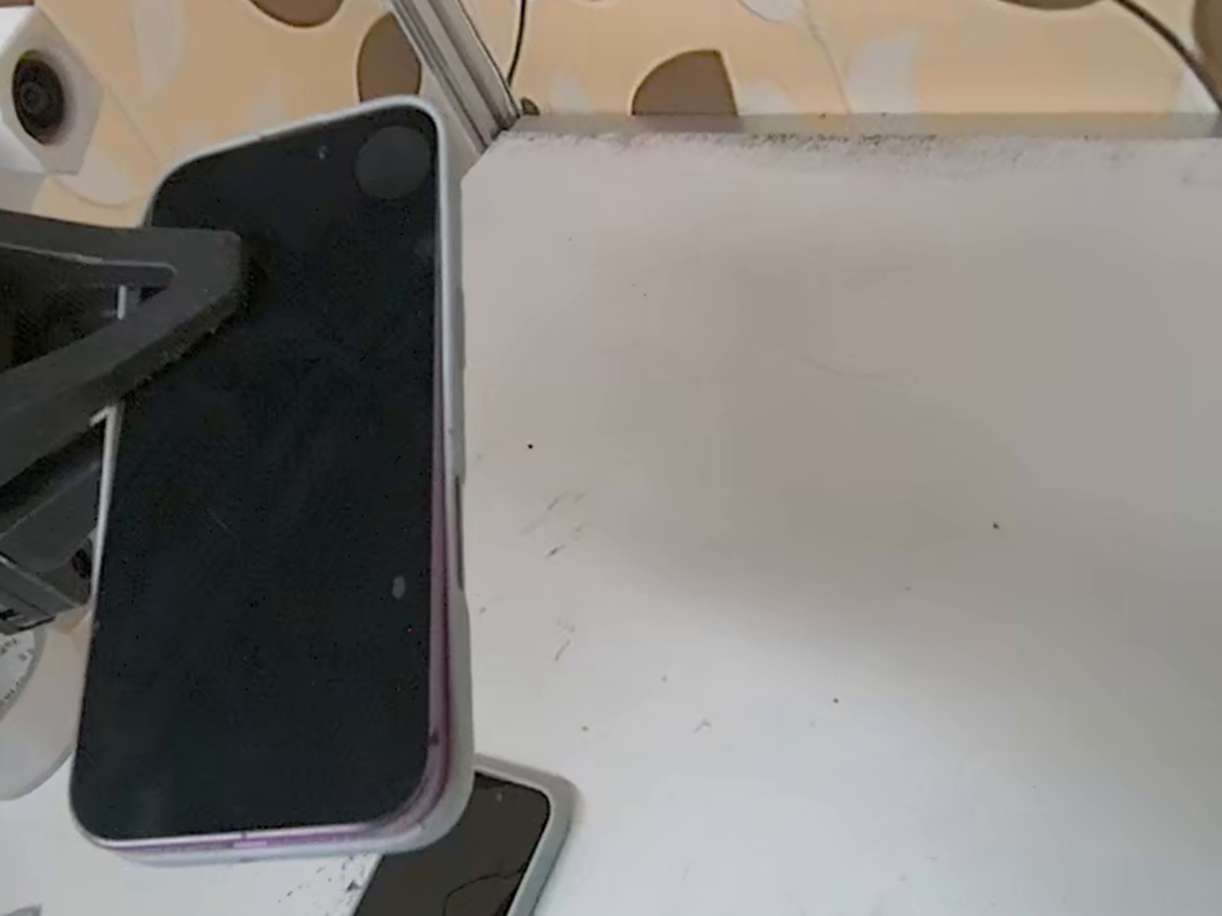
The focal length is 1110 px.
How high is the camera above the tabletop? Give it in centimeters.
Around 33.7 centimetres.
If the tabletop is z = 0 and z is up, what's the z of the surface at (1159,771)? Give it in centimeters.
Around 0.0 centimetres.
